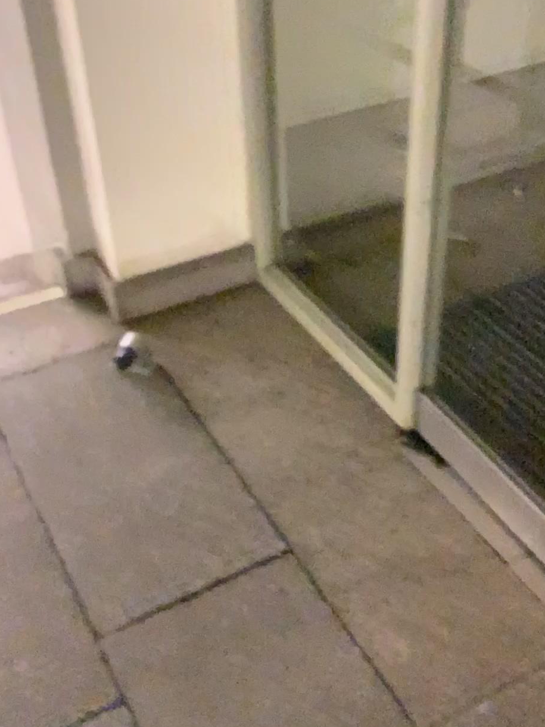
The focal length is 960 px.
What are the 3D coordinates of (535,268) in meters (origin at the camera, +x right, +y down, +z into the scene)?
(0.67, -0.24, 2.42)

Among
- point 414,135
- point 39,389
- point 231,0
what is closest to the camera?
point 414,135

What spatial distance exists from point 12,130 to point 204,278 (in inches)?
29.3

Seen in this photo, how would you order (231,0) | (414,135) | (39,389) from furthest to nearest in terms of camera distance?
(39,389) > (231,0) > (414,135)

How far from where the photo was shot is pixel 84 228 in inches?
89.3

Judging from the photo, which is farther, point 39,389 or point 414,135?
point 39,389

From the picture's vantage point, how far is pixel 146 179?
2116 mm

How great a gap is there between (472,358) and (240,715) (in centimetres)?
100

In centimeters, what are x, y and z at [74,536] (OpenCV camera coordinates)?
(-36, 31, 175)

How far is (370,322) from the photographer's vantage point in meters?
2.18

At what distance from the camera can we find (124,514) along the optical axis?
5.87 ft

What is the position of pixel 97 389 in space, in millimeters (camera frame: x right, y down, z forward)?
(-382, 57, 2112)

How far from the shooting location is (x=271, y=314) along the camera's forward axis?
231 cm

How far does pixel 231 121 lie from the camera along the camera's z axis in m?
2.10

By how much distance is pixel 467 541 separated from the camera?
1.70 metres

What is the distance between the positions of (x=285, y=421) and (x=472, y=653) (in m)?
0.65

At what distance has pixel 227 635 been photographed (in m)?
1.56

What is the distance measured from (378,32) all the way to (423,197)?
0.85 metres

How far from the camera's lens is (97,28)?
1.96 metres

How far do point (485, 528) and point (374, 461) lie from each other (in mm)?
265

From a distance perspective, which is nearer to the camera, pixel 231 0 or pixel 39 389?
pixel 231 0

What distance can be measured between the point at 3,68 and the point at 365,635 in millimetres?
1748
